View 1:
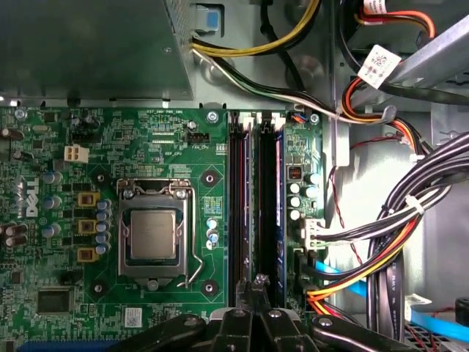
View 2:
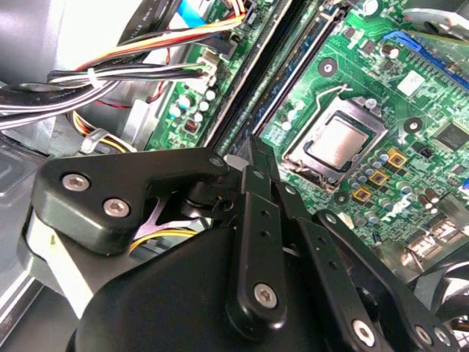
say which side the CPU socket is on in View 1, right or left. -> left
